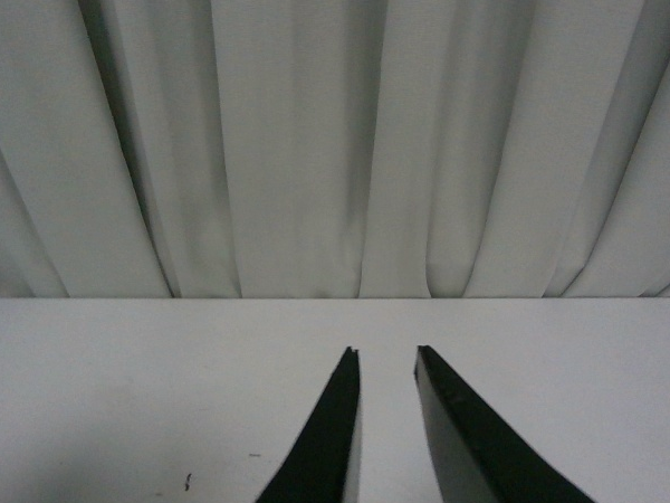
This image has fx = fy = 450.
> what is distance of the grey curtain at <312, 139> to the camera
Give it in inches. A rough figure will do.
17 inches
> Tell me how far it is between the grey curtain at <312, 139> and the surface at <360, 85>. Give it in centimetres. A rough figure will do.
7 centimetres
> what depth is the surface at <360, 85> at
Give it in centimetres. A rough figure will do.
40 centimetres
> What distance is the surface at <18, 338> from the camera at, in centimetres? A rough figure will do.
50 centimetres
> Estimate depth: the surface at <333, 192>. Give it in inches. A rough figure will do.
18 inches
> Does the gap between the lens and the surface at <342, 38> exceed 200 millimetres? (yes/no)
Yes
